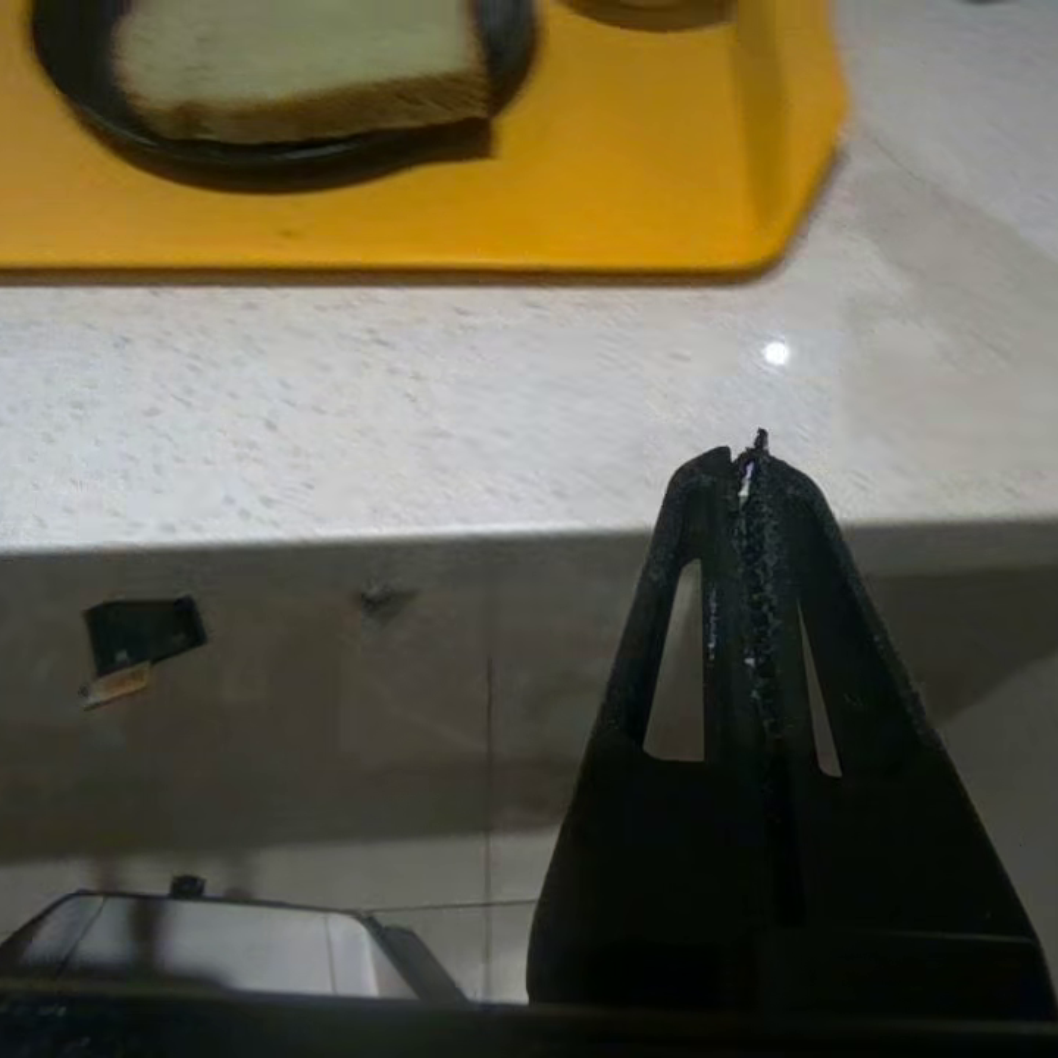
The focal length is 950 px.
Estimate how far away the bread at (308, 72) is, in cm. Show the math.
Real size ≈ 13.1 cm
Edge pixels: (115, 72), (485, 72)
Size in the image = 485 - 115 = 370 px
Distance from the camera = focal length · real size / size in the image = 950 · 13.1 / 370 = 33.6 cm
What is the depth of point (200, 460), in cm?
29.9
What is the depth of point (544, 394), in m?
0.320
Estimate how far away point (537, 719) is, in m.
1.067
